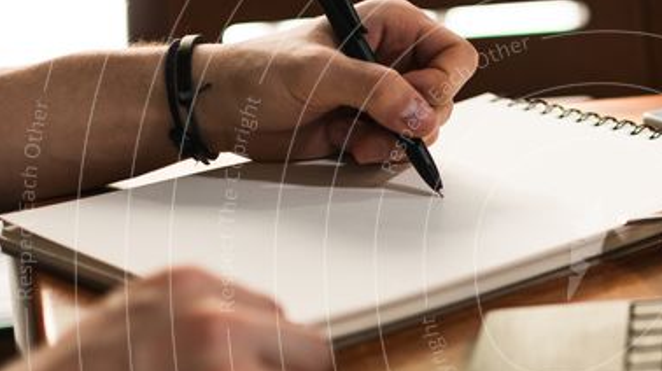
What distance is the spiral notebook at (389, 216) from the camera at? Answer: 38.3 inches
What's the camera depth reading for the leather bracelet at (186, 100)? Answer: 42.8 inches
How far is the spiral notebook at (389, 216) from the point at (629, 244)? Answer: 4.5 inches
